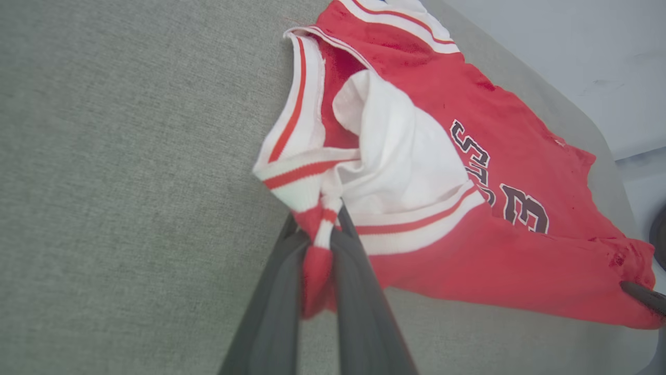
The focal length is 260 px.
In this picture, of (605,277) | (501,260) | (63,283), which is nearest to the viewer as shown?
(63,283)

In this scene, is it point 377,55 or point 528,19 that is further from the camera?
point 528,19

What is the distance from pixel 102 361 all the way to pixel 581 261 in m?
0.371

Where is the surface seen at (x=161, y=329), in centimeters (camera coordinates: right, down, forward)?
(-8.5, 7.6, 12.3)

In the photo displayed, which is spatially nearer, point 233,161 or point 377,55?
point 233,161

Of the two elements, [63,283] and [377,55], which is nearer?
[63,283]

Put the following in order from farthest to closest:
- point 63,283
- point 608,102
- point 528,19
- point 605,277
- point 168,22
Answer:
point 608,102, point 528,19, point 605,277, point 168,22, point 63,283

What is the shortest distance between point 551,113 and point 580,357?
0.333 metres

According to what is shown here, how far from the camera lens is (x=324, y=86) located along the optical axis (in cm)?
17.8

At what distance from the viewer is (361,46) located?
214 mm

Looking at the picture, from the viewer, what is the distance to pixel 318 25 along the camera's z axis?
21.1cm

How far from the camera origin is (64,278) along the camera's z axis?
0.114 metres

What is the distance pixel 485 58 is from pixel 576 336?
35.9 cm

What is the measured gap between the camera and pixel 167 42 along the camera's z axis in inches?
6.31

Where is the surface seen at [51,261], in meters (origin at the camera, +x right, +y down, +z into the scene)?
(-0.132, 0.040, 0.113)

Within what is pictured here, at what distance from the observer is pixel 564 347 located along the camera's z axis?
0.858 feet

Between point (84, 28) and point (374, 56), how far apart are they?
0.198 metres

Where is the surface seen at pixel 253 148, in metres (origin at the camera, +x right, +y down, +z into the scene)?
(-0.050, -0.018, 0.164)

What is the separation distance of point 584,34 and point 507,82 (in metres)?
0.449

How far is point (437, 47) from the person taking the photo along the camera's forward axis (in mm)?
255

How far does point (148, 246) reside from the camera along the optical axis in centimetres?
13.0

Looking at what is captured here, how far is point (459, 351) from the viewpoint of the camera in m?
0.203

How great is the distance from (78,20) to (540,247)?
37.6cm
